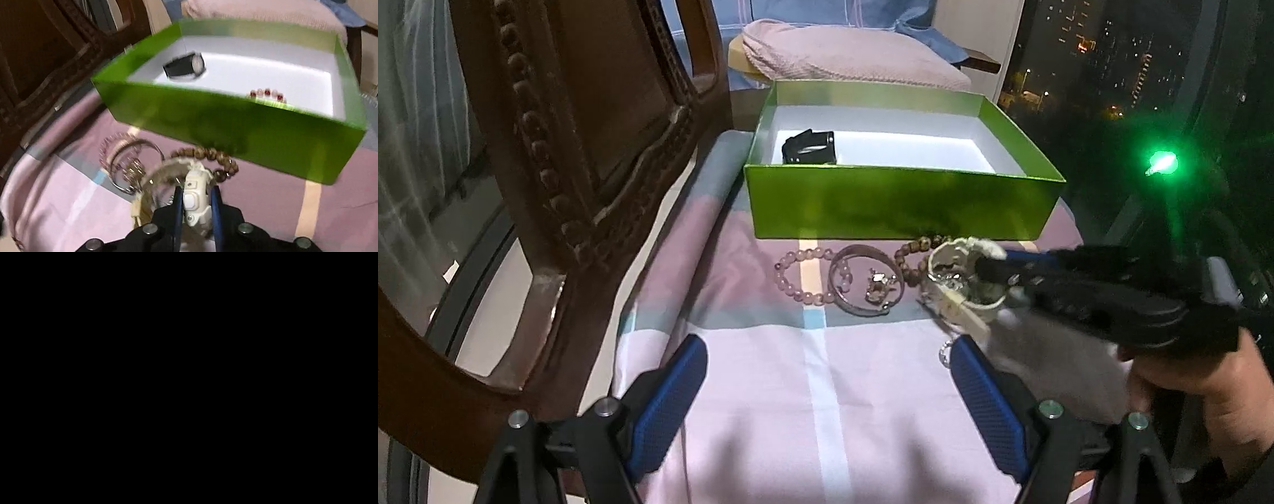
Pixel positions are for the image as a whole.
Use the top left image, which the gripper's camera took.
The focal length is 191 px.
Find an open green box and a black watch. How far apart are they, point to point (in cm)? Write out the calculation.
Open green box: at (263, 135), depth: about 13.4 cm
Black watch: at (184, 66), depth: about 26.9 cm
Difference across the image: about 12.8 cm
Depth difference = 26.9 - 13.4 = 13.5 cm
Distance = sqrt(difference across the image^2 + depth difference^2) = sqrt(12.8^2 + 13.5^2) = 18.6 cm
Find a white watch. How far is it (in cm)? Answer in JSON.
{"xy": [197, 197], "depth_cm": 11.0}
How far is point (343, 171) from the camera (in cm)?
13.9
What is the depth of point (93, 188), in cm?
18.5
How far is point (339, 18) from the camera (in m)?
0.450
